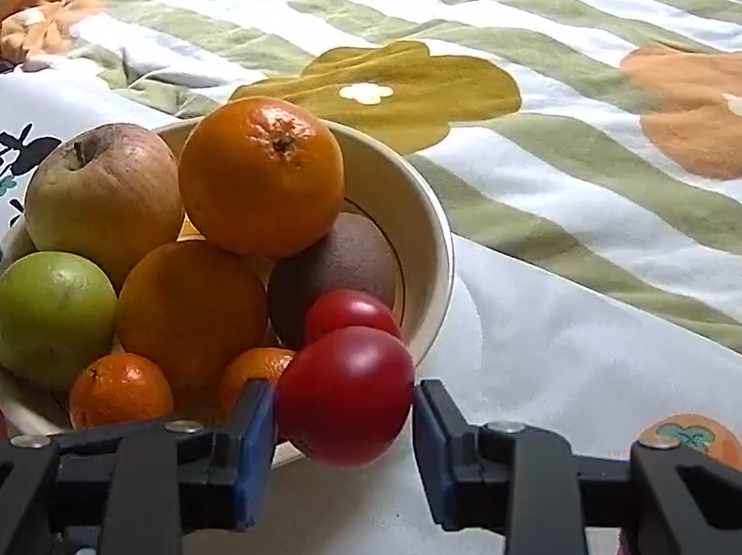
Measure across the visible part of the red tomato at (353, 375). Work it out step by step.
Physical size: about 3.1 cm
Edge pixels: (313, 457), (377, 329)
Apparent size = sqrt((377 - 313)^2 + (457 - 329)^2) = 143 px
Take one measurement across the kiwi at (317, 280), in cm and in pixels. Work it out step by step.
Physical size: about 5.4 cm
Edge pixels: (268, 302), (391, 249)
Apparent size = sqrt((391 - 268)^2 + (302 - 249)^2) = 134 px
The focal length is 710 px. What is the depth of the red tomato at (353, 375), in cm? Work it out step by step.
Depth = focal length * physical size / apparent size = 710 * 3.1 / 143 = 15.4 cm
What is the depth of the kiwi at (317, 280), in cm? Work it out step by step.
Depth = focal length * physical size / apparent size = 710 * 5.4 / 134 = 28.6 cm
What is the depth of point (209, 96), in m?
0.79
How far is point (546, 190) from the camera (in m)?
0.60
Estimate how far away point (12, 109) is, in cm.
45.3
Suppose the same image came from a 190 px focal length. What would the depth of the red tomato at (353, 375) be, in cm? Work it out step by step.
Depth = focal length * physical size / apparent size = 190 * 3.1 / 143 = 4.1 cm
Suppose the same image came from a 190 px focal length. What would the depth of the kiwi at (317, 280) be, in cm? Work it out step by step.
Depth = focal length * physical size / apparent size = 190 * 5.4 / 134 = 7.7 cm
